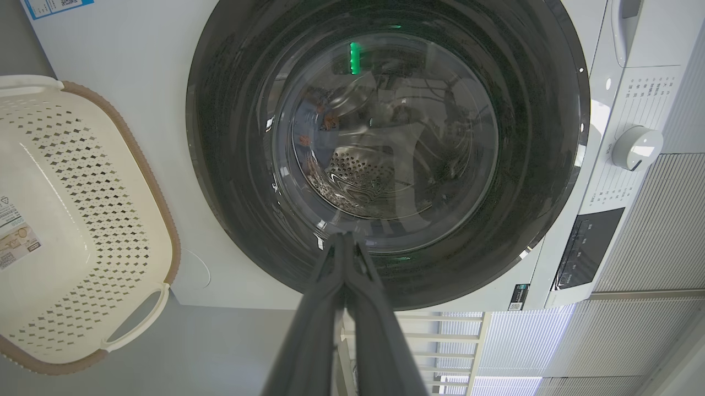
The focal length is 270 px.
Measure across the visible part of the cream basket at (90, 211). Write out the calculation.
Real size ~ 30.5 cm
Edge pixels: (90, 90), (90, 366)
Size in pixels = 366 - 90 = 276 px
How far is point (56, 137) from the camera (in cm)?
32.8
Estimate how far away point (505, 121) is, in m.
0.30
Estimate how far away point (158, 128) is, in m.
0.35
